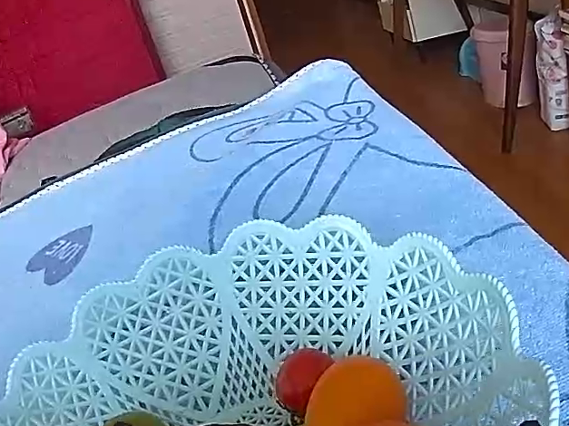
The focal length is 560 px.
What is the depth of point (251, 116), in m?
0.507
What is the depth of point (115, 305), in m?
0.246
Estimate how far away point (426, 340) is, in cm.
21.3
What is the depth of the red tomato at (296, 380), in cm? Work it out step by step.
Physical size ≈ 2.6 cm
Opposite edges: (283, 405), (314, 349)
Apparent size = √((314 − 283)² + (405 − 349)²) = 64 px
Distance from the camera = focal length × physical size / apparent size = 560 × 2.6 / 64 = 22.8 cm
